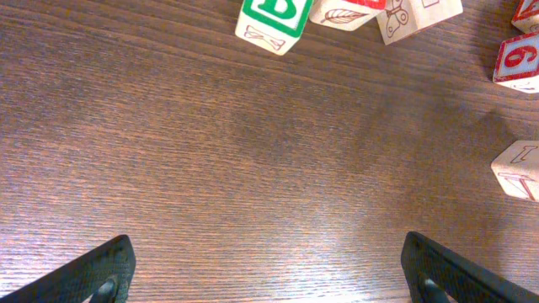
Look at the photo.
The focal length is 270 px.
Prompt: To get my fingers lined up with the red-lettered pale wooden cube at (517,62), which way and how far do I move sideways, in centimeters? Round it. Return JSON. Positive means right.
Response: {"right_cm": 16}

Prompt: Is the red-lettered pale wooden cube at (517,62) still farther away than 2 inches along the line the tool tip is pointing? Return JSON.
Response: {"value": true}

